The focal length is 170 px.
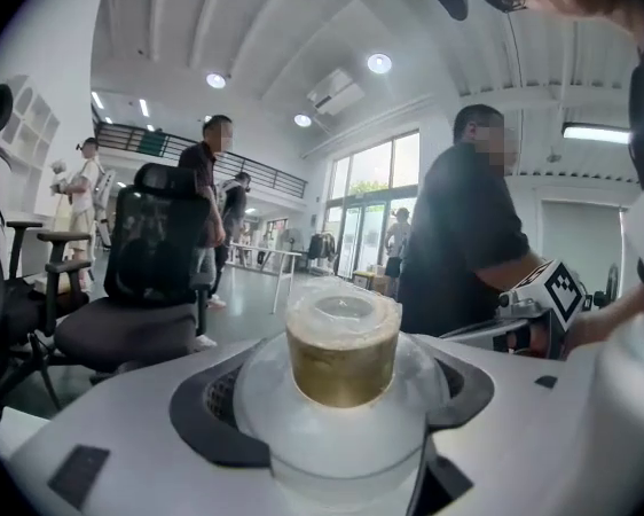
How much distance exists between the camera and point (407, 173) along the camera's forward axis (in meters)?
3.727

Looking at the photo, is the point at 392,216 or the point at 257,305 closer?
the point at 257,305

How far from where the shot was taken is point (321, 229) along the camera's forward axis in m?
5.821

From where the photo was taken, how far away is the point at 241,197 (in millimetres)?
1628

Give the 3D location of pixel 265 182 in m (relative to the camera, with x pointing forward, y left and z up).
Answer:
(5.695, 2.026, 2.623)

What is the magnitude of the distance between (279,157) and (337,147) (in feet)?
7.173

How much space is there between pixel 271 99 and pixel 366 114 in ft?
10.978

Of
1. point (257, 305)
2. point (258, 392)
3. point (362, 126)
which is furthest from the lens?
point (362, 126)

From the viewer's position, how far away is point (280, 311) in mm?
2137

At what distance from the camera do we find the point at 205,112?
14.878ft

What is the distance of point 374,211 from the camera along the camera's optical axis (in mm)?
4477

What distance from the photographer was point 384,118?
366.9cm

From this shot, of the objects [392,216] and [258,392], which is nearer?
[258,392]

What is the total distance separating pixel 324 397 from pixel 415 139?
5.246 metres

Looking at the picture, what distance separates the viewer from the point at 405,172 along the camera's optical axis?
12.368 feet

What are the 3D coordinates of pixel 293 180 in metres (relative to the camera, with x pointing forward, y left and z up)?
(6.212, 1.097, 2.927)

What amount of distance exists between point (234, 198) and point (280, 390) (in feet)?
6.200

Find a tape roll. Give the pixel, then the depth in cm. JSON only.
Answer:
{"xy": [344, 352], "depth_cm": 6.7}
